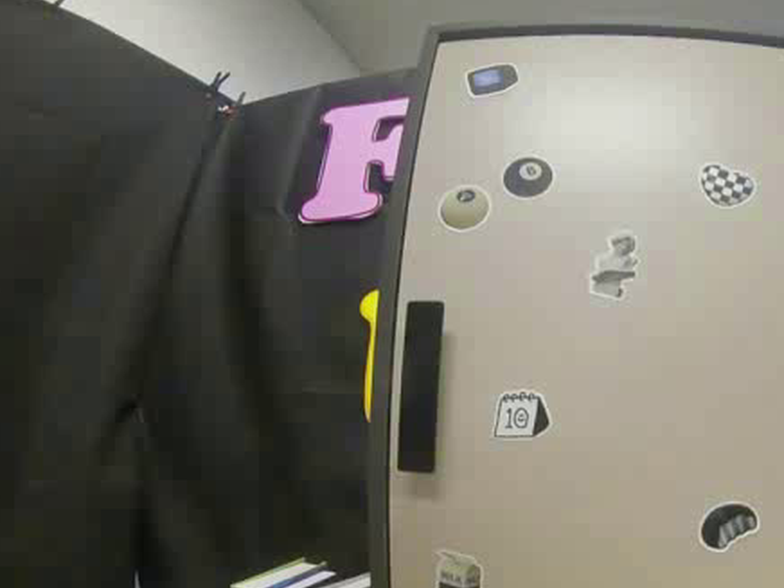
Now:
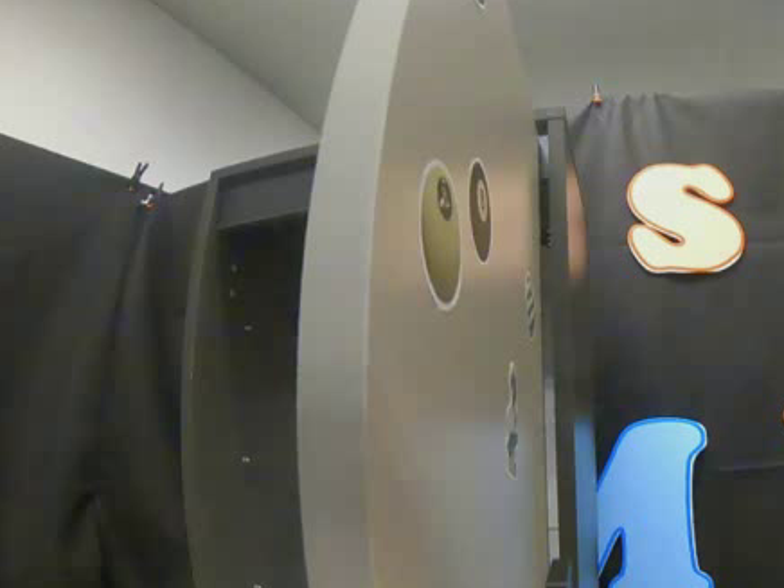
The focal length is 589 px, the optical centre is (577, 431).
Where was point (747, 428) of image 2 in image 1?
out of view
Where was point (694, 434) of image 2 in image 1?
out of view
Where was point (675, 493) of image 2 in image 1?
out of view
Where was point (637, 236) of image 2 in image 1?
hidden
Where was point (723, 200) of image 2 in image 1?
out of view
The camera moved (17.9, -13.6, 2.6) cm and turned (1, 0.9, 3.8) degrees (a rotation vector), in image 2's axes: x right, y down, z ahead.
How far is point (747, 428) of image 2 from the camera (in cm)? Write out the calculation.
Same point in image 1: out of view, so can't triangulate
Estimated depth: about 77.3 cm
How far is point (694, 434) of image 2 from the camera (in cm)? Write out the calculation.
Same point in image 1: out of view, so can't triangulate
Estimated depth: about 78.7 cm
